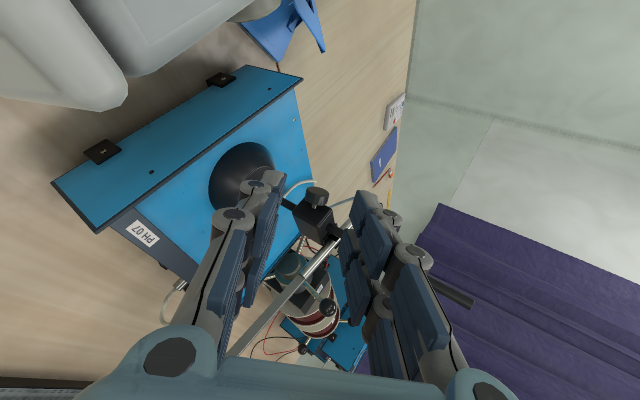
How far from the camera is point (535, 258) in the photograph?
1796 millimetres

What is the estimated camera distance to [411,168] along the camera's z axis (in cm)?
256.6

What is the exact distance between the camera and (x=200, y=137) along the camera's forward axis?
10.92 inches

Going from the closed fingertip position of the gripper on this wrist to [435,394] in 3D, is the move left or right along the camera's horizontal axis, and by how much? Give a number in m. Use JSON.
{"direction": "right", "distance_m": 0.027}

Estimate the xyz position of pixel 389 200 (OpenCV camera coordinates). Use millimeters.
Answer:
(412, 3, 1520)

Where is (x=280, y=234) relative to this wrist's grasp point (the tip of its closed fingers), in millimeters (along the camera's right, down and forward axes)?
(-68, 45, 315)

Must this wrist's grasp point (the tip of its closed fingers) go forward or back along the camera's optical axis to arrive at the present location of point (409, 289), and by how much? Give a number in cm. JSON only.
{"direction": "back", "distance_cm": 6.3}

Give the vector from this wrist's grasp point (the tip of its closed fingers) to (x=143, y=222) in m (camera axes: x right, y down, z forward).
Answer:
(-0.166, 0.004, 0.098)

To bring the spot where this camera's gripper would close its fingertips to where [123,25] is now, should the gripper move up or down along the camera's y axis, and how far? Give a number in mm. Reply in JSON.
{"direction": "up", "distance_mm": 64}

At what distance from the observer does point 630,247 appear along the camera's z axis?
1.83m

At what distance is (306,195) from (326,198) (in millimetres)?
20

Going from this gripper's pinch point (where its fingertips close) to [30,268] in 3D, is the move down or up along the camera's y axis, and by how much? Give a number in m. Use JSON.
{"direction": "down", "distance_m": 0.059}

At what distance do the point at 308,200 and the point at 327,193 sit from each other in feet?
0.07

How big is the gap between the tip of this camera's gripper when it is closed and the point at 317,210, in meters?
0.12

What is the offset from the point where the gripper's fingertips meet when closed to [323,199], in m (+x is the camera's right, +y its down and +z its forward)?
(0.007, -0.018, 0.107)

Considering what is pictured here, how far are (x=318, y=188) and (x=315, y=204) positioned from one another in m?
0.02

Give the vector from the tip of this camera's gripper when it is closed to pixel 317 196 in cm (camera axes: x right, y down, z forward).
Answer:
(0.1, -2.1, 10.4)

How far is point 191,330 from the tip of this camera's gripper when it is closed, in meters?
0.10

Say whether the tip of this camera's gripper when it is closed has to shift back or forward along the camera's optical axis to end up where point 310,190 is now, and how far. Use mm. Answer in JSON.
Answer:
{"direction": "forward", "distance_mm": 110}

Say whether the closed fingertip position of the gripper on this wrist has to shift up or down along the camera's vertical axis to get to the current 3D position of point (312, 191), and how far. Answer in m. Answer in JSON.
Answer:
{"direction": "up", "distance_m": 0.026}
